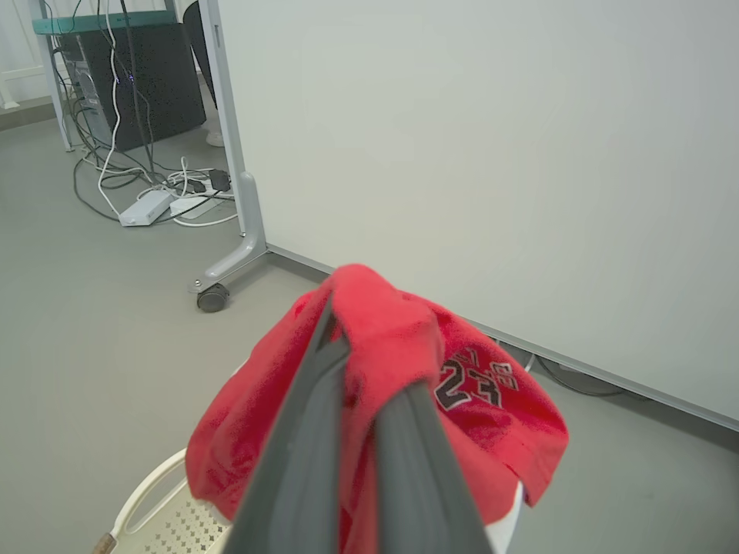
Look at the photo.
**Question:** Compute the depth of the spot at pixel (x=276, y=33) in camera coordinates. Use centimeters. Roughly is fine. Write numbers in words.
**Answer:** fifty-eight centimetres

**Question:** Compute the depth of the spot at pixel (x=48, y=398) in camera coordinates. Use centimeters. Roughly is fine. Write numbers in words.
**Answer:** sixty-one centimetres

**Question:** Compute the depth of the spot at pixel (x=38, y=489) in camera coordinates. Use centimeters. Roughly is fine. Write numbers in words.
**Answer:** forty-nine centimetres

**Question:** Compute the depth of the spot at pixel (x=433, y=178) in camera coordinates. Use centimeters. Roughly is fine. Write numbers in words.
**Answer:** fifty-seven centimetres

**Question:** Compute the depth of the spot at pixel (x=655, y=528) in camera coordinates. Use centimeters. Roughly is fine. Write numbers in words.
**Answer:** forty-eight centimetres

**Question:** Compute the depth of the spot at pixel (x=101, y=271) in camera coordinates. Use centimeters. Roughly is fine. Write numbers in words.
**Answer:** ninety centimetres

